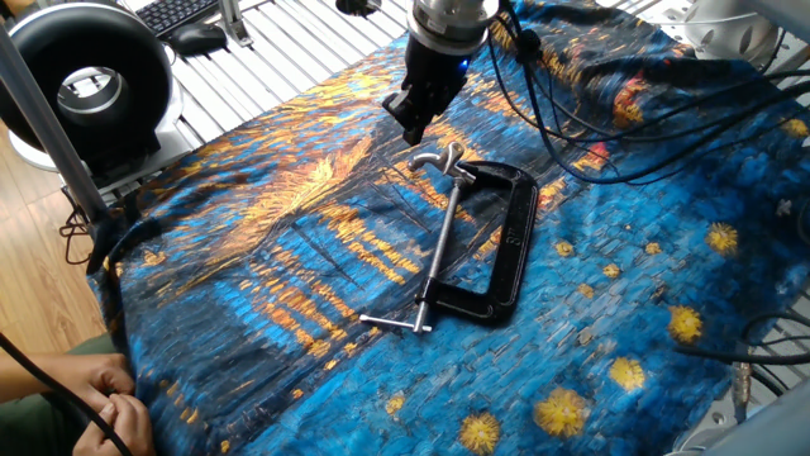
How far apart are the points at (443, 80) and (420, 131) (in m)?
0.110
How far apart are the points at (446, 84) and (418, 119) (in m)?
0.057
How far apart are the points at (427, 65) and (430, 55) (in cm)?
1.4
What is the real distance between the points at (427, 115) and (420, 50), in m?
0.113
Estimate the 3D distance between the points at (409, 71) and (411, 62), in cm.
1.2
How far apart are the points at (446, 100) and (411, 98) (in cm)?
7.0
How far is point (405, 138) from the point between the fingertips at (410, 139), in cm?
1.7
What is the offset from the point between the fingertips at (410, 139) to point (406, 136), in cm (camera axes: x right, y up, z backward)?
-0.5, 0.2, 2.0
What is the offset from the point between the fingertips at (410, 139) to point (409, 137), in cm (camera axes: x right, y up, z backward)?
-0.2, 0.0, 2.2
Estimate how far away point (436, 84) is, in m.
0.695
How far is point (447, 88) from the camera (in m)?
0.703
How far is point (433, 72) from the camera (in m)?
0.649
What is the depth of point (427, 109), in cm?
71.2
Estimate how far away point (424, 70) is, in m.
0.650
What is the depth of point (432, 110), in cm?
73.5
